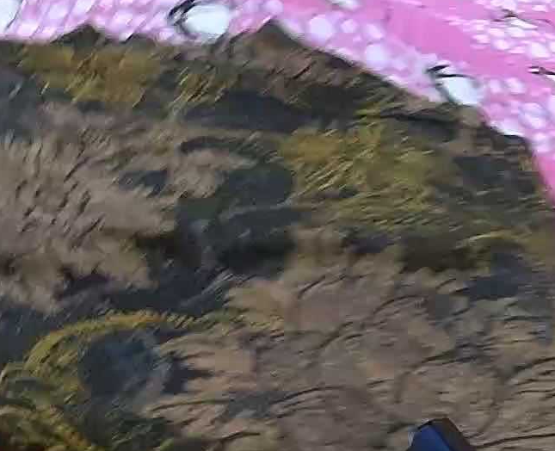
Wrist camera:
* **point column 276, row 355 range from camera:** 17.3 centimeters
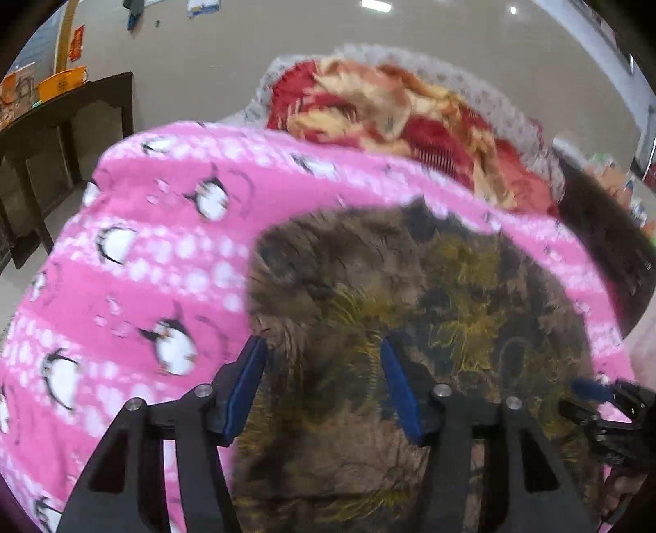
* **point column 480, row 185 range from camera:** 60.5 centimeters
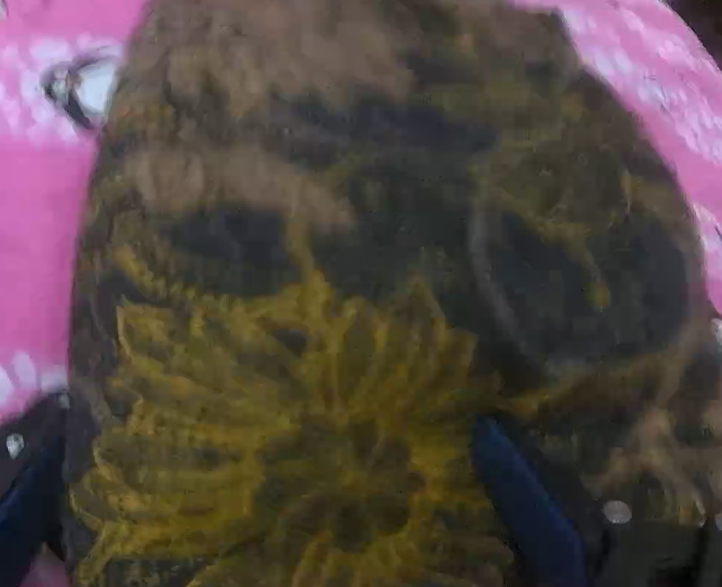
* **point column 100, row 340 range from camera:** 7.5 centimeters
